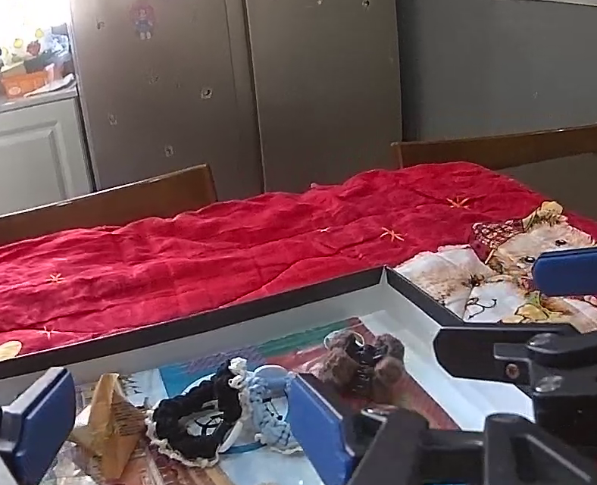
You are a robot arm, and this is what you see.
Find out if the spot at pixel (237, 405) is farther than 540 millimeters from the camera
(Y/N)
N
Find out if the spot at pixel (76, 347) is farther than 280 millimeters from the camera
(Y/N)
Y
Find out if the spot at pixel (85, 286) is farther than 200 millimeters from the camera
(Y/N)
Y
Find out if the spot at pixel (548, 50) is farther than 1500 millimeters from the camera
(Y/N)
N
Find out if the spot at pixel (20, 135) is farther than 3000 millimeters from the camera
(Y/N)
N
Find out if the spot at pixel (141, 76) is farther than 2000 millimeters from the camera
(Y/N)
N
